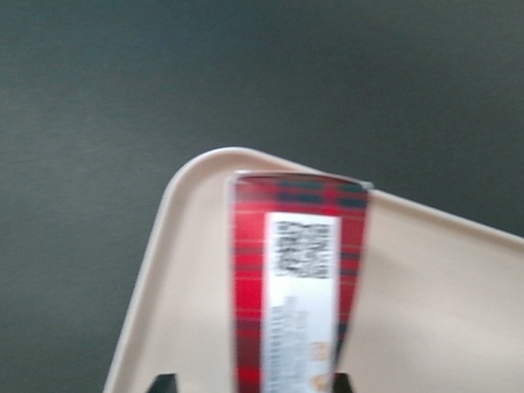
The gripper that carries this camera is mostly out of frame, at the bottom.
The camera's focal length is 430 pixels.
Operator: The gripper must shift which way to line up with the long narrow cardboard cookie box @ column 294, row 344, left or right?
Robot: right
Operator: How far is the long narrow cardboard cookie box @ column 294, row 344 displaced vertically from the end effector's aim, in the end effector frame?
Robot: up by 3 centimetres
